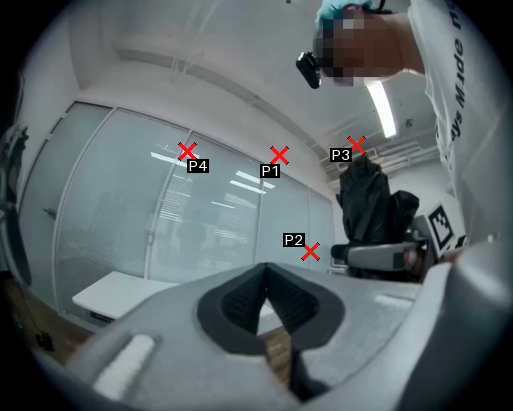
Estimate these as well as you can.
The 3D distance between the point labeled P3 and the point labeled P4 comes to 4.03 m.
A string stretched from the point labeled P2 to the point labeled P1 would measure 2.10 m.
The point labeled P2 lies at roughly 2.34 m from the camera.
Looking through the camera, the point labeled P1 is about 2.41 m away.
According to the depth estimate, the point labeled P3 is 2.67 m from the camera.
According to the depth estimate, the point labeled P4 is 1.38 m from the camera.
